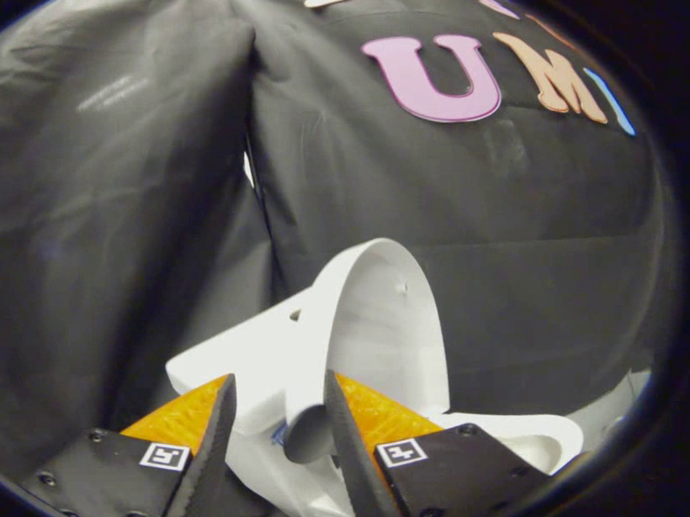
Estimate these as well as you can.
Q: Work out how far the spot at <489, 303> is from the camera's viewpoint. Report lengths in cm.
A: roughly 58.9cm
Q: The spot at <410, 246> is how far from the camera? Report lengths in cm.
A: roughly 60.2cm
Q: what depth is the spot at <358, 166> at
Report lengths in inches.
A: roughly 22.9in
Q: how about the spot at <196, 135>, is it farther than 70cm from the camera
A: no
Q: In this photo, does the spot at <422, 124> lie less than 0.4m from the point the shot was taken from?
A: no
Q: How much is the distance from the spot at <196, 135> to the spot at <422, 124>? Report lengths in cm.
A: roughly 46.9cm
